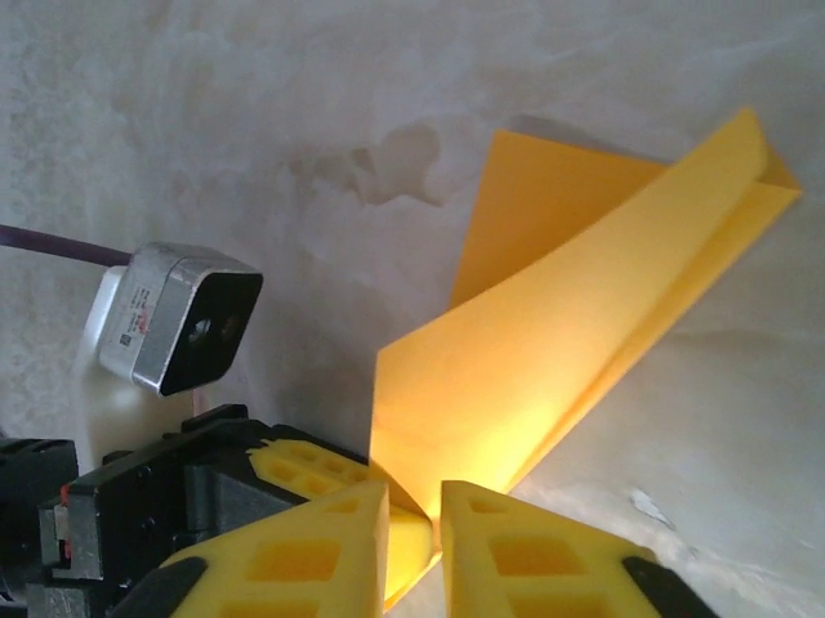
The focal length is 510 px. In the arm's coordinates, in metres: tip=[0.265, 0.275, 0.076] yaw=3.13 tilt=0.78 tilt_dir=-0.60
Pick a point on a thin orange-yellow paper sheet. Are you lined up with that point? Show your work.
Thin orange-yellow paper sheet: pixel (591, 247)
Going straight down, the gripper lands at: (551, 434)
Offset right in the image ≈ 0.014 m
Offset up in the image ≈ 0.050 m
Image right, in the arm's axes = (cos(yaw), sin(yaw)) = (cos(3.13), sin(3.13)) = (-1.000, 0.012)
Image up, in the arm's axes = (-sin(yaw), cos(yaw)) = (-0.012, -1.000)
Move = offset right × image right + offset up × image up = 0.014 × (-1.000, 0.012) + 0.050 × (-0.012, -1.000) = (-0.015, -0.050) m
Goal = tip + move = (0.265, 0.275) + (-0.015, -0.050) = (0.250, 0.225) m
Length of the move = √((-0.015)² + (-0.050)²) = 0.052 m
Lined up (within 0.02 m)? 0.052 ≥ 0.02, so no
